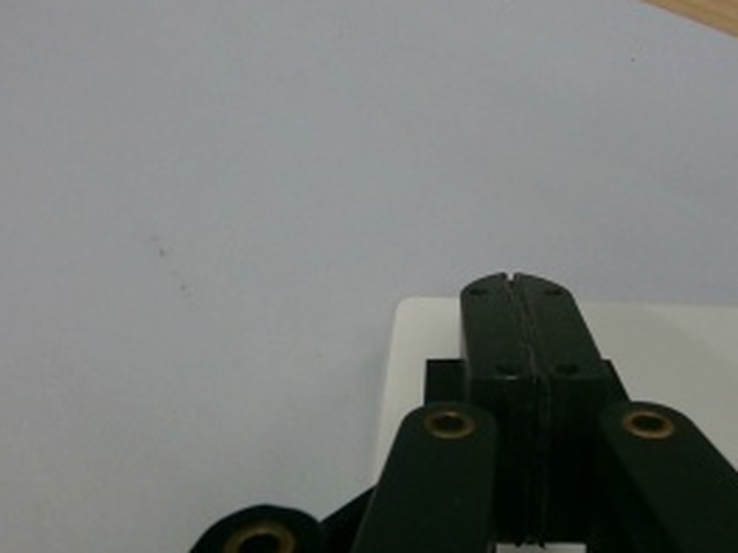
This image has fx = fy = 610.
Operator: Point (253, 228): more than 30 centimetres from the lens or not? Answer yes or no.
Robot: No
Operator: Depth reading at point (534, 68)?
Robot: Roughly 19.9 centimetres
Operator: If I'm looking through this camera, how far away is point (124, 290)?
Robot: Roughly 17.7 centimetres
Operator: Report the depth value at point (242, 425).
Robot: Roughly 14.9 centimetres
